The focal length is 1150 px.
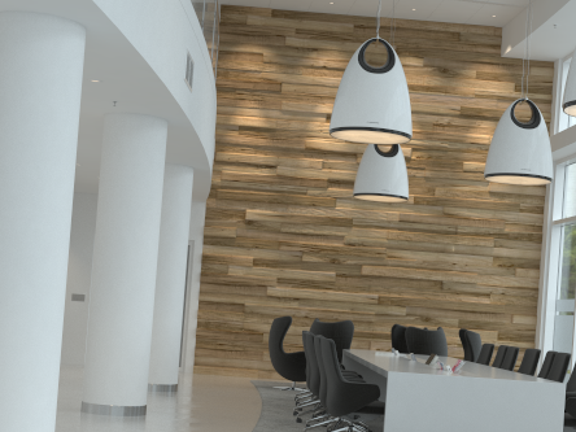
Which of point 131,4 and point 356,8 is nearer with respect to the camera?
point 131,4

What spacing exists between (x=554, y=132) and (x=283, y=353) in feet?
22.5

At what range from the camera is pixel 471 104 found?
21.0 metres

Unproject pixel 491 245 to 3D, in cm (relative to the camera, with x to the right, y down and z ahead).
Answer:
(369, 54, 2073)

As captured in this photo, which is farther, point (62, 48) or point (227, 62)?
point (227, 62)

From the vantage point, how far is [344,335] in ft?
53.9

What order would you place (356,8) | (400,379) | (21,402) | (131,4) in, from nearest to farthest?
(21,402), (131,4), (400,379), (356,8)

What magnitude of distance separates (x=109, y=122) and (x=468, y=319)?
10.4 m

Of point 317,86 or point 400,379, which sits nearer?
point 400,379

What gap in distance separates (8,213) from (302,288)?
512 inches

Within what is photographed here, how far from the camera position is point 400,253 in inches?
819

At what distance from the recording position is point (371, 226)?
20.9 meters

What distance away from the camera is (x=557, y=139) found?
63.8 feet

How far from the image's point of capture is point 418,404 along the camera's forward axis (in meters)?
9.40

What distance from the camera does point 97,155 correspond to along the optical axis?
51.1 feet

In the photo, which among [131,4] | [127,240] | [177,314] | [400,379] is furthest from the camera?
[177,314]

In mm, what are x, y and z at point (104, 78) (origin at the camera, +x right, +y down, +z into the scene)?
(-1601, -1196, 10324)

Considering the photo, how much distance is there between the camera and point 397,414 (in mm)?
9401

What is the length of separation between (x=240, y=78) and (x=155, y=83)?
429 inches

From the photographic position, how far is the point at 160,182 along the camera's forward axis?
12173 millimetres

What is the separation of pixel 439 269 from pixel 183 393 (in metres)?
6.86

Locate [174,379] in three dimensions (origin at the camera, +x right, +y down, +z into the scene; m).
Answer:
(-1.55, 2.24, 15.74)

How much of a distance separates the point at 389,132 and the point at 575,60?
2.54 m
